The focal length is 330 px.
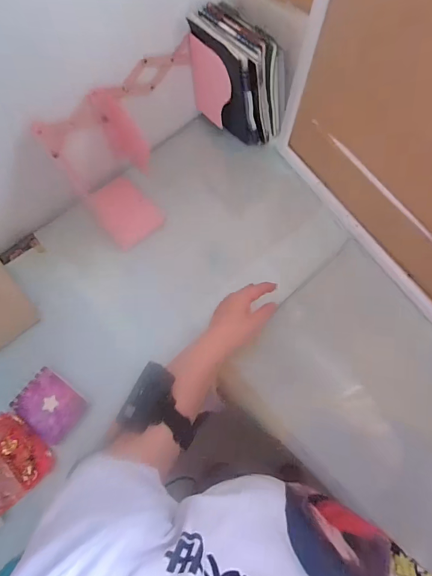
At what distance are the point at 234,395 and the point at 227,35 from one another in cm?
59.1

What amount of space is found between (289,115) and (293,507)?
0.625 m

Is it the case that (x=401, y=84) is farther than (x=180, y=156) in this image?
No

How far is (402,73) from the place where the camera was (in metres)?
0.463

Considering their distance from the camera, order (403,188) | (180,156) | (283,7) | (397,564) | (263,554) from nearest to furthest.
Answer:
(263,554) → (397,564) → (403,188) → (283,7) → (180,156)

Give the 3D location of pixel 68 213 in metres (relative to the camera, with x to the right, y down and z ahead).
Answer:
(-0.280, -0.141, 0.642)

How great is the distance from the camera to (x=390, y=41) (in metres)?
0.451

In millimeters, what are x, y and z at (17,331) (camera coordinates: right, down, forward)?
(-329, 73, 561)

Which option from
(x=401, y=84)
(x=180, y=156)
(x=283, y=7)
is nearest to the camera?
(x=401, y=84)

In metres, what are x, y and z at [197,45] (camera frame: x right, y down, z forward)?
(-0.032, -0.428, 0.595)

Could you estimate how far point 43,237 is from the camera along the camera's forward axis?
63.8 centimetres

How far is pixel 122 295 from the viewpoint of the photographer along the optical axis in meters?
0.642

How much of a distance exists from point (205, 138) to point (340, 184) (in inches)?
12.50

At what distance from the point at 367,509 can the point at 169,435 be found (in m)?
0.366

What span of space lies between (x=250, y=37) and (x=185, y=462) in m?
0.667

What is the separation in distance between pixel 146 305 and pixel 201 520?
0.446 meters

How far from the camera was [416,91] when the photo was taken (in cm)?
46.5

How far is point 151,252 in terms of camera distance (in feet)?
2.193

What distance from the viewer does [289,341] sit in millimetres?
601

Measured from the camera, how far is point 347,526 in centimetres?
34.0

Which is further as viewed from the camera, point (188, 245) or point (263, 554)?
point (188, 245)

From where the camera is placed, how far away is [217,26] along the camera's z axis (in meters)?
0.549

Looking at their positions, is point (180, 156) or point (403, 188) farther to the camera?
point (180, 156)
